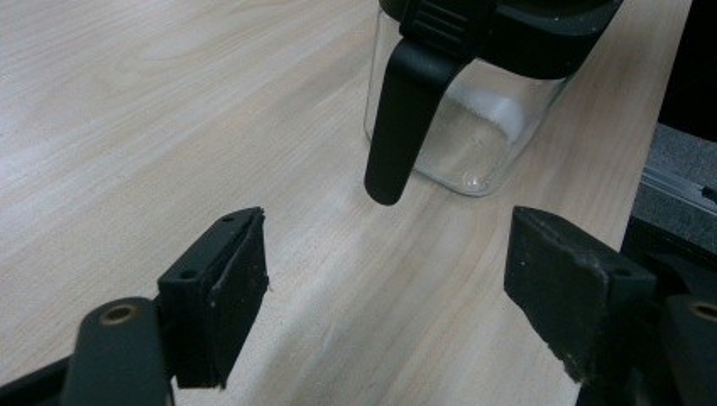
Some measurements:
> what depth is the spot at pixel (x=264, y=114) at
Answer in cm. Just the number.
19
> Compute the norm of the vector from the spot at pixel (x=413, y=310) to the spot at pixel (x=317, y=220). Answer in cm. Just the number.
5
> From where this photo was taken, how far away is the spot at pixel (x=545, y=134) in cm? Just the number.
20
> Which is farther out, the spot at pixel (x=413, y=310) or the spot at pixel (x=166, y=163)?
spot at pixel (x=166, y=163)
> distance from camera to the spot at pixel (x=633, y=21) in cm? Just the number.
30
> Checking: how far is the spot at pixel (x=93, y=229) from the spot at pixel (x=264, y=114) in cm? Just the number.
9
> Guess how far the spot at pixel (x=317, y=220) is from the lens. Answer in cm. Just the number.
16
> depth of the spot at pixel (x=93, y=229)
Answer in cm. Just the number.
14
